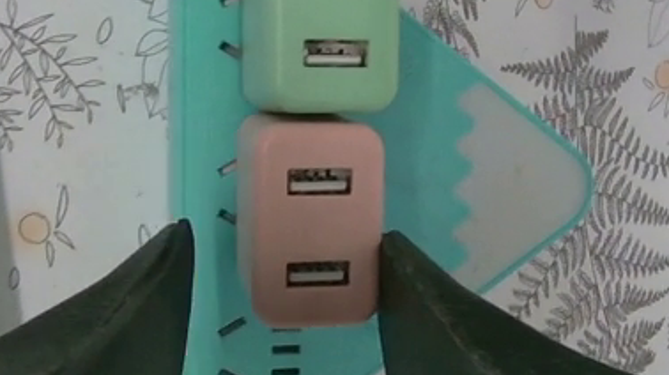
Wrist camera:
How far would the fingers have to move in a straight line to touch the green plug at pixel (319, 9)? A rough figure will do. About 5 centimetres.
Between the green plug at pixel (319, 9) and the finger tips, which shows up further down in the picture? The finger tips.
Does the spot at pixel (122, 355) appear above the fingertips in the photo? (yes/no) No.
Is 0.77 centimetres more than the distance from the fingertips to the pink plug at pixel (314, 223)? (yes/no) No.
